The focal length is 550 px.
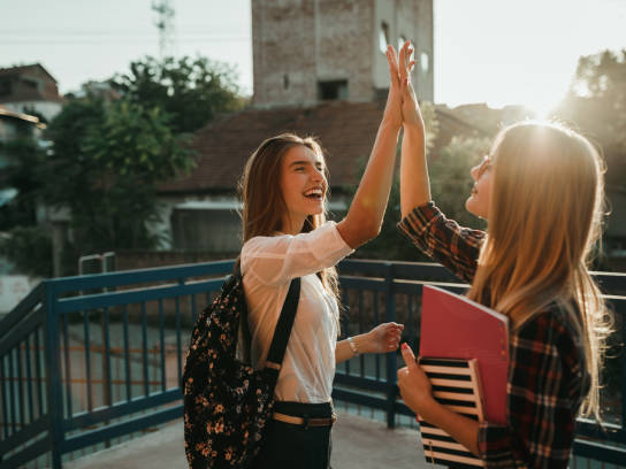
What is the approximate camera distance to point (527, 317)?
125 cm

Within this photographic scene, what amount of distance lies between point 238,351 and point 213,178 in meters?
18.8

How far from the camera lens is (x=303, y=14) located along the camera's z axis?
83.2 ft

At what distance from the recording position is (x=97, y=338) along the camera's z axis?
16.4 meters

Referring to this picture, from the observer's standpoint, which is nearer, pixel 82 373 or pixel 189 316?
pixel 82 373

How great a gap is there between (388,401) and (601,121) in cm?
3083

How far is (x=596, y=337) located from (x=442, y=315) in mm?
462

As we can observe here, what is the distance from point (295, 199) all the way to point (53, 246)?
68.6 ft

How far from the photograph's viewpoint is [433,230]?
1.75 metres

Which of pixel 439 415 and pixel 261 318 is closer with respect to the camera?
pixel 439 415

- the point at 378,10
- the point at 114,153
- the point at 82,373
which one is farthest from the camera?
the point at 378,10

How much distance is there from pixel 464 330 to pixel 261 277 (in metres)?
0.67

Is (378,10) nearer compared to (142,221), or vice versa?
(142,221)

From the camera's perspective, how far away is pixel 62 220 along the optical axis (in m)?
21.5

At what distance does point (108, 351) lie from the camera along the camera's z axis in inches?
175

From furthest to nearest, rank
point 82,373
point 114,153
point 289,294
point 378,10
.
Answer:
point 378,10, point 114,153, point 82,373, point 289,294

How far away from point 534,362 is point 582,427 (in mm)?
2510

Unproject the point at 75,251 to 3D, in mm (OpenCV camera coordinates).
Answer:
(-8079, 567, 18830)

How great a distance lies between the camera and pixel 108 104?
21298mm

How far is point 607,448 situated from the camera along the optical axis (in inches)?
127

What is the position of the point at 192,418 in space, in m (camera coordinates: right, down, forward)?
(-0.40, 0.62, 1.84)

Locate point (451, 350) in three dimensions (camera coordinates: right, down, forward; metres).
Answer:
(0.35, 0.29, 1.39)

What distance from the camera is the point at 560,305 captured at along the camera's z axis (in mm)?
1257
